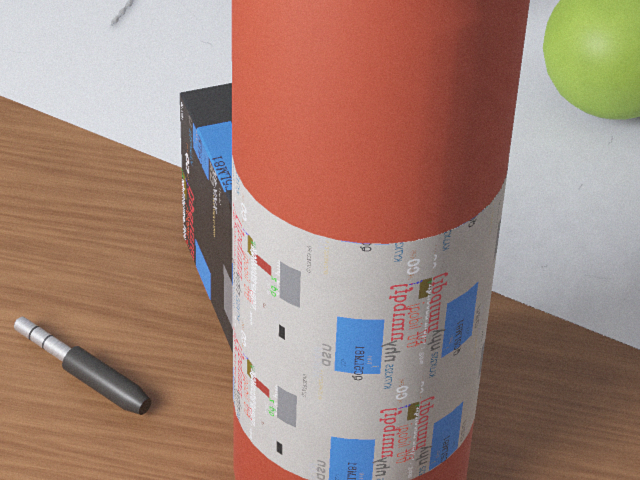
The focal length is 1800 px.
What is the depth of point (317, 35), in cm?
49.2
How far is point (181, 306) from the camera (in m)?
0.736
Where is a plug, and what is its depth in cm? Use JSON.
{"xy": [89, 369], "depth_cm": 69.5}
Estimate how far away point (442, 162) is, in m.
0.523
